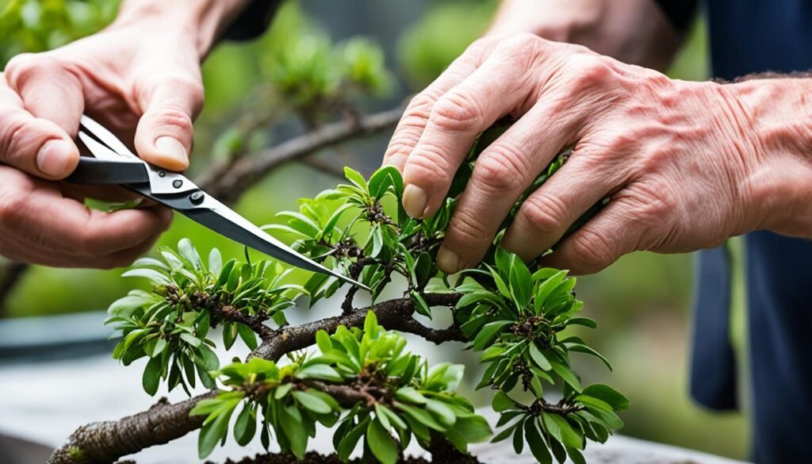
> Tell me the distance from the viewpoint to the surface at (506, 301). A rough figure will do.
The depth of the surface at (506, 301) is 47 cm.
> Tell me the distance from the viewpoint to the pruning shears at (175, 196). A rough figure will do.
The depth of the pruning shears at (175, 196) is 50 cm.
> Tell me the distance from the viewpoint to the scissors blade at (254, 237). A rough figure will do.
The depth of the scissors blade at (254, 237) is 48 cm.
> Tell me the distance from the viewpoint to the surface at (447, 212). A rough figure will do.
The depth of the surface at (447, 212) is 49 cm.
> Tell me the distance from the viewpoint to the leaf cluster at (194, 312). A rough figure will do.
The depth of the leaf cluster at (194, 312) is 48 cm.
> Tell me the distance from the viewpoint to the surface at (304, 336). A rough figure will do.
The depth of the surface at (304, 336) is 47 cm.
